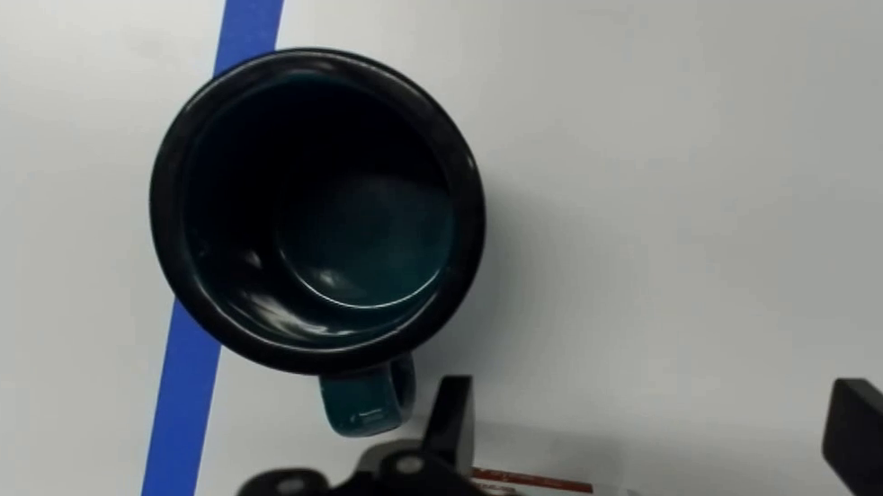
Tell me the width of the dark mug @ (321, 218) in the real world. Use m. 0.104 metres
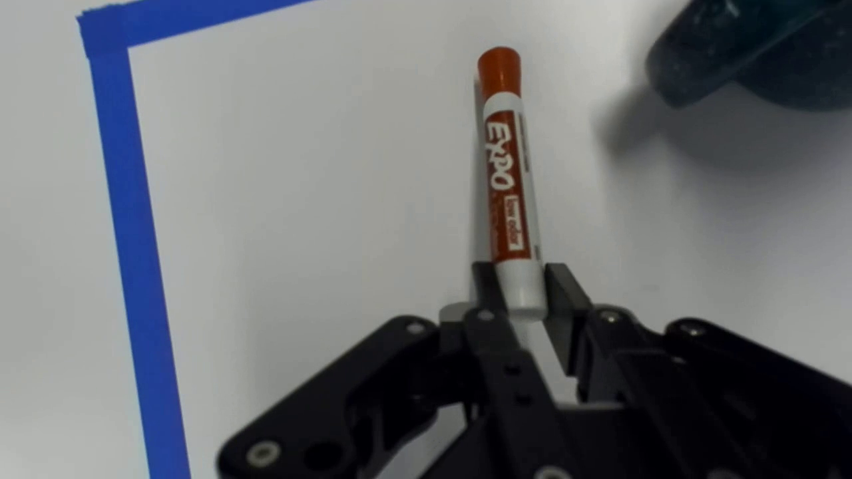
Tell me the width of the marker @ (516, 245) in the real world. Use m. 0.017 metres
